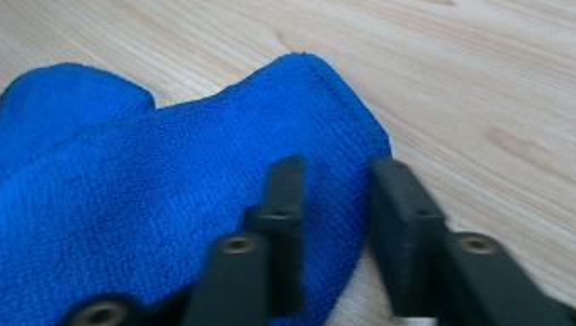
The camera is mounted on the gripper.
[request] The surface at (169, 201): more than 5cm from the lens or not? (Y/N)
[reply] Y.
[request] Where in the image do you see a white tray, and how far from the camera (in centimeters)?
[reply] I don't see a white tray.
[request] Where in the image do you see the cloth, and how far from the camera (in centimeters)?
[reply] (116, 189), 9.5cm
